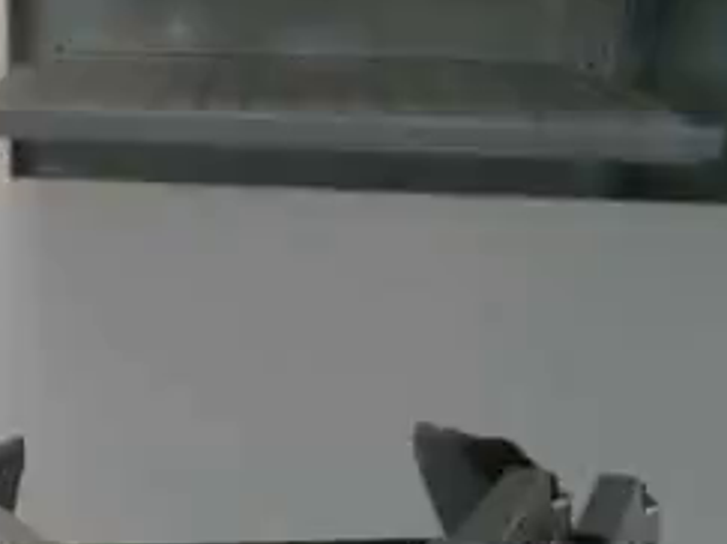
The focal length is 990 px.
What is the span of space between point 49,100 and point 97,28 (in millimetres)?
341

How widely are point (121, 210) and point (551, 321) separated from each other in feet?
0.849

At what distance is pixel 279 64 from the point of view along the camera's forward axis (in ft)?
4.664

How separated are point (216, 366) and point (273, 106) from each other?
0.841 m

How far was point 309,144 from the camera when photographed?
1155 millimetres

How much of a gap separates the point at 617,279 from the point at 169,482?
0.936 feet

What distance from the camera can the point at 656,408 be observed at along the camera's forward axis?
38.4 centimetres

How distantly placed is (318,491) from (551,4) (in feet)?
4.245

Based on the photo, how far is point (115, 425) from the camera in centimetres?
33.3

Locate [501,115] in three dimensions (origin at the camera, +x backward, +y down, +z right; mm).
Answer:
(-1208, -186, 156)

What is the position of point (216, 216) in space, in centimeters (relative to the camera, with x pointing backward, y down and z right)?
(-57.2, -3.2, -8.7)

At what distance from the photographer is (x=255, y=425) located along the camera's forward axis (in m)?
0.342

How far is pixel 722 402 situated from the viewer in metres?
0.391

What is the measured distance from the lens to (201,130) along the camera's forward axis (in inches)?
45.08

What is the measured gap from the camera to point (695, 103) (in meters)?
1.355

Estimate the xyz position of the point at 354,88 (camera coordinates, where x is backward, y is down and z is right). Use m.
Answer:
(-1.310, -0.241, -0.017)

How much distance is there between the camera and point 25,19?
1468 mm
